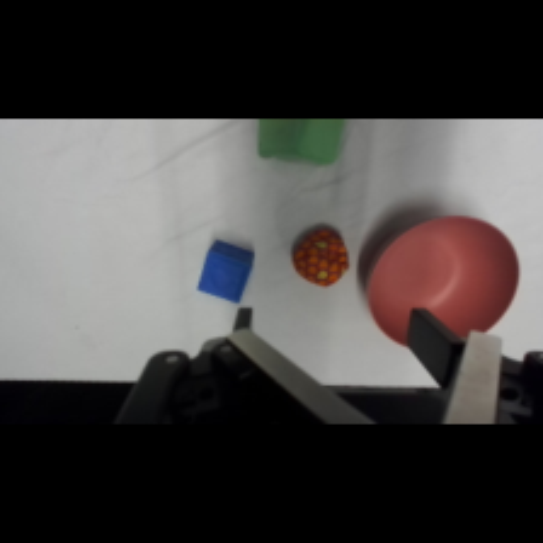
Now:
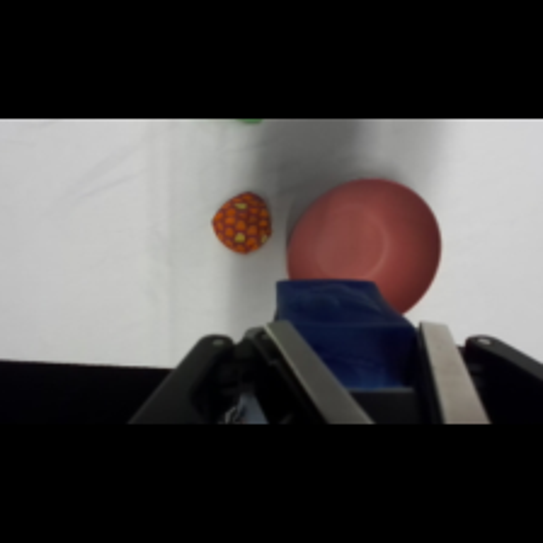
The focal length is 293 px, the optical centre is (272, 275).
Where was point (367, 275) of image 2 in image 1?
[436, 296]
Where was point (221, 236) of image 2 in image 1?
[303, 272]
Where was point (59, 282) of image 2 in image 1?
[152, 314]
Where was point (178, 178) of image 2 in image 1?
[257, 218]
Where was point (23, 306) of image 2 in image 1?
[121, 336]
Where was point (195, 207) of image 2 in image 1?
[272, 243]
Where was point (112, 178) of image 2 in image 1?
[197, 222]
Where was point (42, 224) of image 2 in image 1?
[137, 265]
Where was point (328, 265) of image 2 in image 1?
[398, 289]
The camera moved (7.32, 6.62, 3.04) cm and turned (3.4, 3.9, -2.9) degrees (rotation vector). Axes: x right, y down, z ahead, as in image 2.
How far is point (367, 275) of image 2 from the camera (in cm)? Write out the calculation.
Same point in image 1: (436, 296)
Lens distortion: small
Corrected for the turn = (436, 296) rotated by (-3.4, -3.9, 2.9) degrees = (410, 320)
Disparity in y = 320 - 275 = 45 px
Pixels from centre = 320 - 275 = 45 px
Depth = (focal length * move down - pixels from centre * move ahead) / disparity = (293 * 6.62 - 45 * 3.04) / 45 = (1939.66 - 136.8) / 45 = 1802.86 / 45 = 40.1 cm
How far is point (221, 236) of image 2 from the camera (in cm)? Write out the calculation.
Same point in image 1: (303, 272)
Lens distortion: small
Corrected for the turn = (303, 272) rotated by (-3.4, -3.9, 2.9) degrees = (283, 290)
Disparity in x = 283 - 221 = 62 px
Pixels from centre = 283 - 272 = 11 px
Depth = (focal length * move right - pixels from centre * move ahead) / disparity = (293 * 7.32 - 11 * 3.04) / 62 = (2144.76 - 33.44) / 62 = 2111.32 / 62 = 34.1 cm
